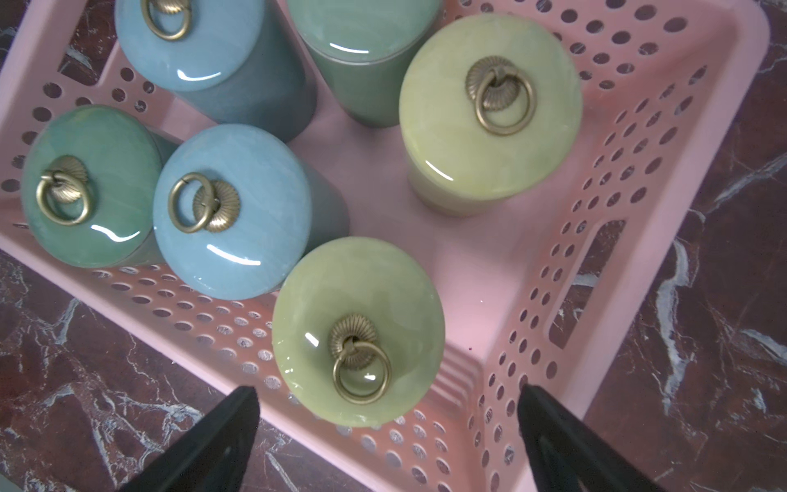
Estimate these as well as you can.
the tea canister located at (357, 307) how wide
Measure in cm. Looks like 7.8cm.
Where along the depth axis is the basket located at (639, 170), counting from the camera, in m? 0.140m, roughly.
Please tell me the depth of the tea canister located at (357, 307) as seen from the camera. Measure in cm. Somewhere near 11.9cm.
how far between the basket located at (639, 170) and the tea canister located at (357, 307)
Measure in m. The distance is about 0.155m.
